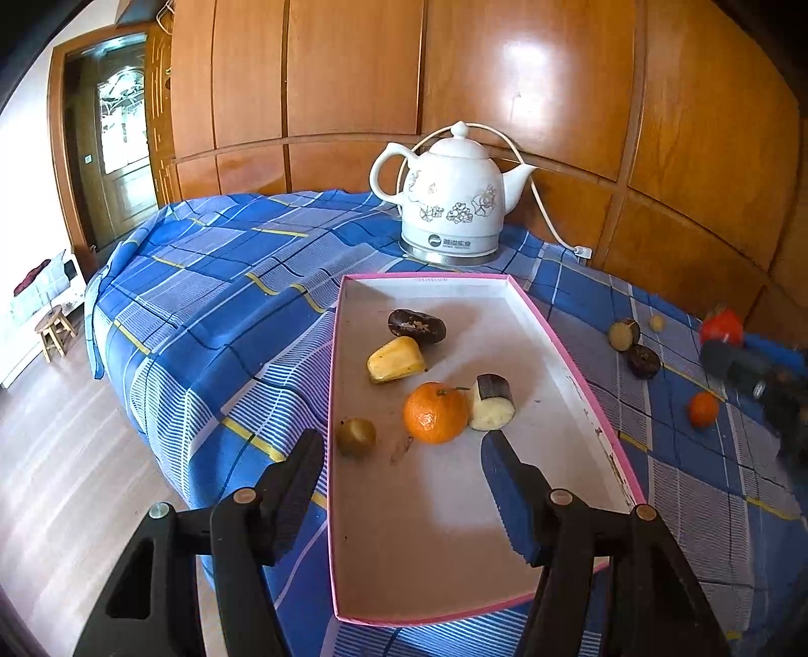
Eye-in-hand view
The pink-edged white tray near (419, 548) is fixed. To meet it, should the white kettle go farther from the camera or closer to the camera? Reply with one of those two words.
Closer
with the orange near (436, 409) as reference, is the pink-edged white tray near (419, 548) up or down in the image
Down
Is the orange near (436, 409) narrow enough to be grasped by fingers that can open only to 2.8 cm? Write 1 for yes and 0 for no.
0
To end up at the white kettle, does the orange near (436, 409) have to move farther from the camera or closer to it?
Farther
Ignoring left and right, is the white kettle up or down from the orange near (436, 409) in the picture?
Up
